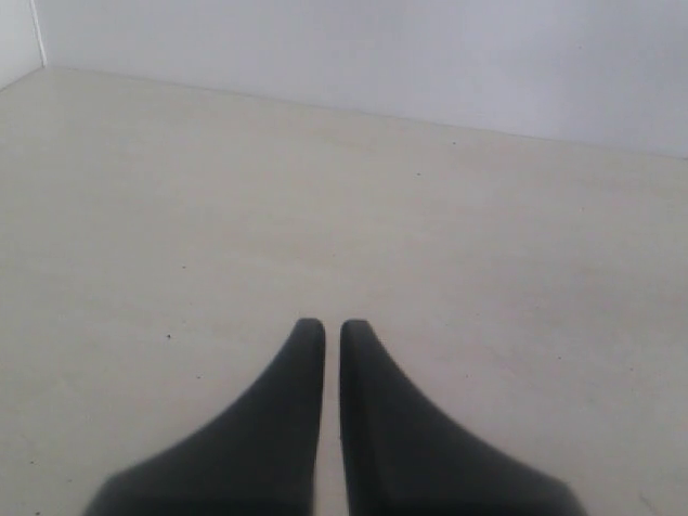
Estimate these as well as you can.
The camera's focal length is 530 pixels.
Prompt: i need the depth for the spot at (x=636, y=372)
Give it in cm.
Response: 36

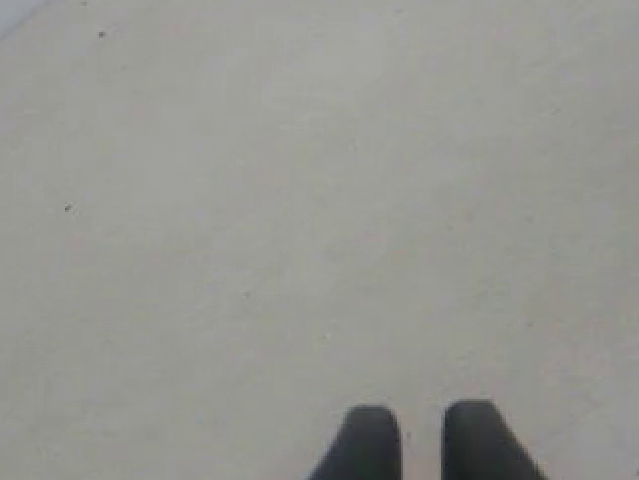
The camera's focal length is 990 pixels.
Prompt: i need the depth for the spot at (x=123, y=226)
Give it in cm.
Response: 41

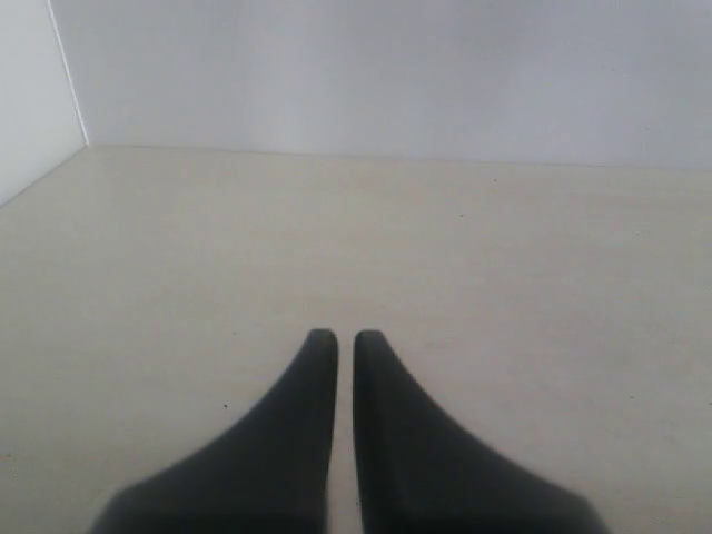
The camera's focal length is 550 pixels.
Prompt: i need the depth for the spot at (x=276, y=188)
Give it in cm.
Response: 60

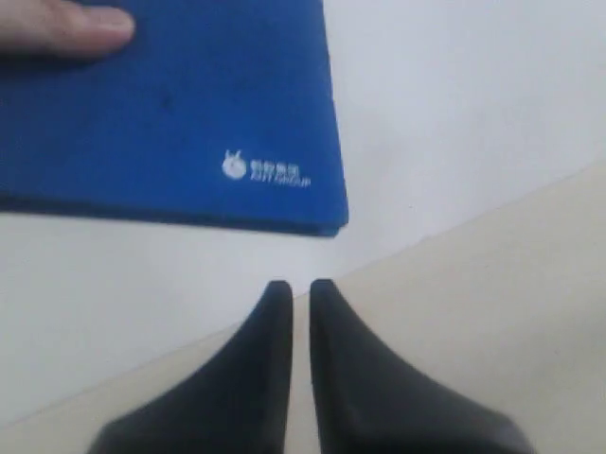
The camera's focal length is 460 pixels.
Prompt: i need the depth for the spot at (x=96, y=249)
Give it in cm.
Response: 57

